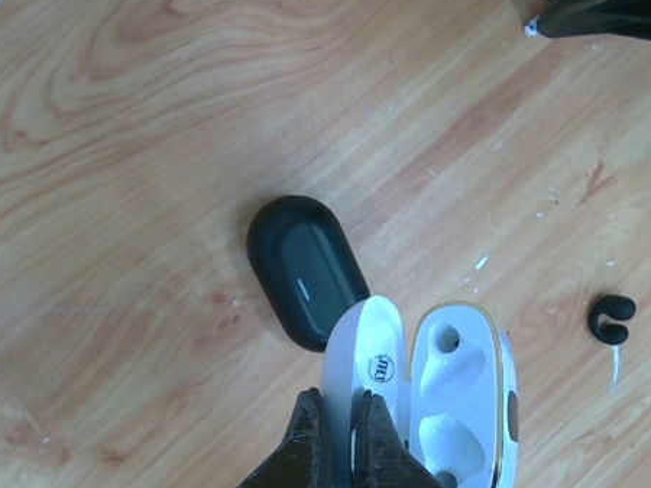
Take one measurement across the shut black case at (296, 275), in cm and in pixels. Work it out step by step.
Real span ≈ 3.9 cm
Edge pixels: (264, 292), (350, 248)
Span in pixels = sqrt((350 - 264)^2 + (292 - 248)^2) = 97 px
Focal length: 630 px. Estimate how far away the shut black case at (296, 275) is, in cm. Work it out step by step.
Distance = focal length * real span / span in pixels = 630 * 3.9 / 97 = 25.3 cm
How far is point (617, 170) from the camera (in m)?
0.317
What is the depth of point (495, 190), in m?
0.294
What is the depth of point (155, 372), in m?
0.256
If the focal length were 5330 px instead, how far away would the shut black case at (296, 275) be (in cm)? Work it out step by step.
Distance = focal length * real span / span in pixels = 5330 * 3.9 / 97 = 214.3 cm
